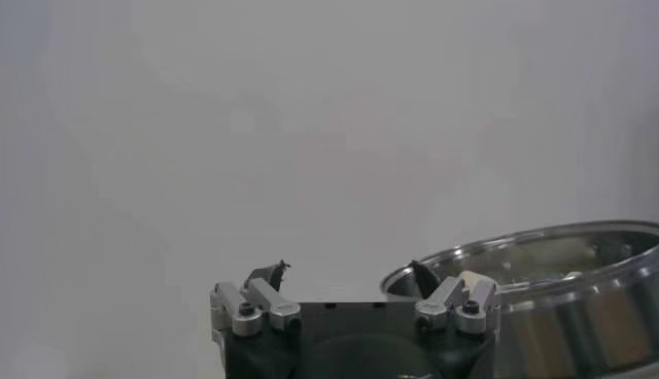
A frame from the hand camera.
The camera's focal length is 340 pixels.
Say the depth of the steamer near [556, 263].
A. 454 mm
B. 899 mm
A

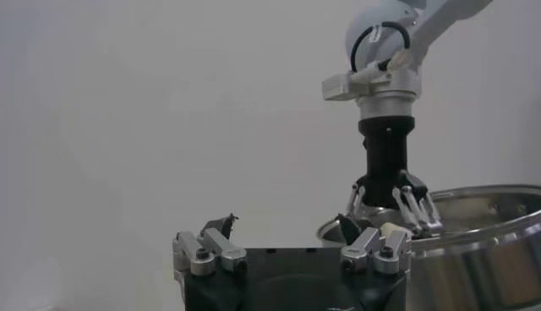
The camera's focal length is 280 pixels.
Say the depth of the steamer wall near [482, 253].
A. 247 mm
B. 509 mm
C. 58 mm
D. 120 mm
A

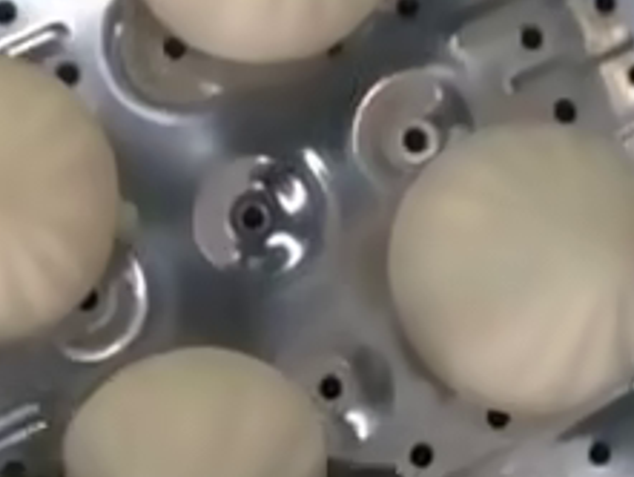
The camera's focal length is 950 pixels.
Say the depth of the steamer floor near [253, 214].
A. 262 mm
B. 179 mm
A

